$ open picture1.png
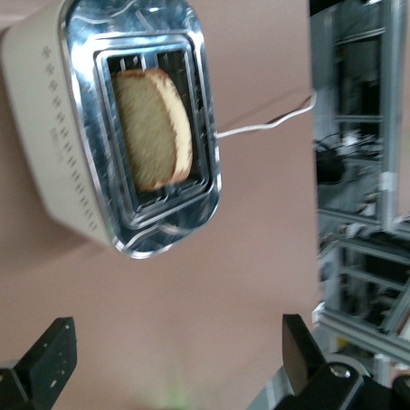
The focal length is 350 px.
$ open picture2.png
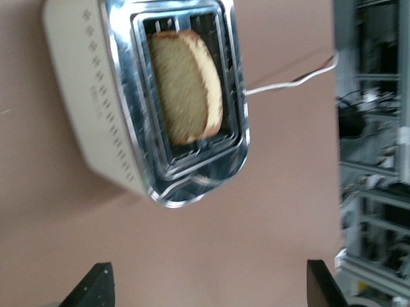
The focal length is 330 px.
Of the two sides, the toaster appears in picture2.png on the left.
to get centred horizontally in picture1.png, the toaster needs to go right.
